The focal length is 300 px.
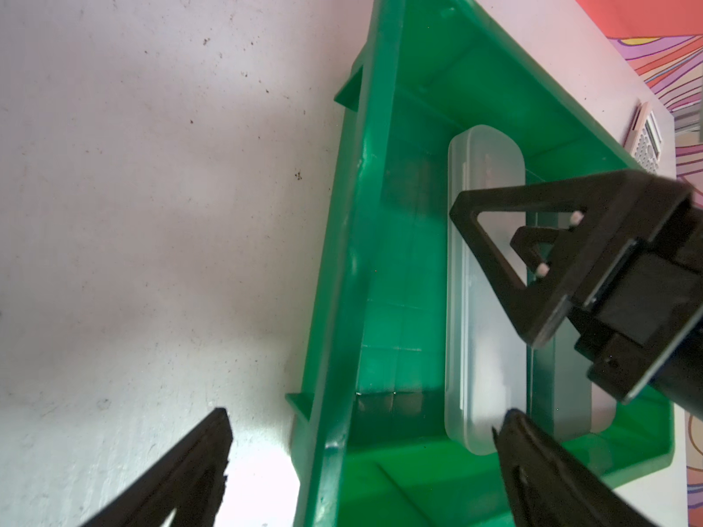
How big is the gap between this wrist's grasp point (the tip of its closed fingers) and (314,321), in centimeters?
7.4

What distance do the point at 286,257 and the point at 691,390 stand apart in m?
0.18

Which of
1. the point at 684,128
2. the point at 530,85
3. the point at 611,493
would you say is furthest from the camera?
the point at 684,128

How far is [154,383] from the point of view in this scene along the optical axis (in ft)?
0.43

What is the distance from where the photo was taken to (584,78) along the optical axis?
1.130ft

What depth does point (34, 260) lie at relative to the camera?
0.11 metres

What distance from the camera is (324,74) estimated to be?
6.82 inches

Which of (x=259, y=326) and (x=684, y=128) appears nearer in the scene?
(x=259, y=326)

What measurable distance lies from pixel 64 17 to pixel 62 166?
0.183 feet

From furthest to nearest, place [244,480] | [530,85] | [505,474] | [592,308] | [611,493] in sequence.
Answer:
[530,85] > [244,480] > [592,308] > [505,474] > [611,493]

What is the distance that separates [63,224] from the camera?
11.8 cm

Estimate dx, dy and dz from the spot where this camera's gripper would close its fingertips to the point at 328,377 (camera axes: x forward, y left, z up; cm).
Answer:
(0.7, 1.2, 1.3)

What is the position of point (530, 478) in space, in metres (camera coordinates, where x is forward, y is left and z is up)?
(0.076, -0.047, -0.053)

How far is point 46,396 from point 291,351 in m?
0.09

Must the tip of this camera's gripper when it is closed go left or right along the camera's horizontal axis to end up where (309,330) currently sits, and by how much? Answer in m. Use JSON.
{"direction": "left", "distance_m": 0.027}

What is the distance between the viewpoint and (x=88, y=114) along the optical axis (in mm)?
122

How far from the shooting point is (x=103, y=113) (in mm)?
124

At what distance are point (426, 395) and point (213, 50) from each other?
22.3cm

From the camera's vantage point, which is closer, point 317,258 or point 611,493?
point 611,493

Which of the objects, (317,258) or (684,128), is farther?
(684,128)

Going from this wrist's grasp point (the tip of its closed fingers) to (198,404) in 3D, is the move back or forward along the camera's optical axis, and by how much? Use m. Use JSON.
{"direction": "forward", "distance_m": 0.042}

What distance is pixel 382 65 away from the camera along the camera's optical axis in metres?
0.12

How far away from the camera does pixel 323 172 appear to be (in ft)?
0.56

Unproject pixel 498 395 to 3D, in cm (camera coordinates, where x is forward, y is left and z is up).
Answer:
(19.7, -10.0, -8.4)

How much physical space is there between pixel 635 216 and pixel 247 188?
6.47 inches

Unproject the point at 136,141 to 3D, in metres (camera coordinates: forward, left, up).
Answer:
(0.129, 0.092, 0.049)

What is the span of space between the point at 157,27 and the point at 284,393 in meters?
0.17
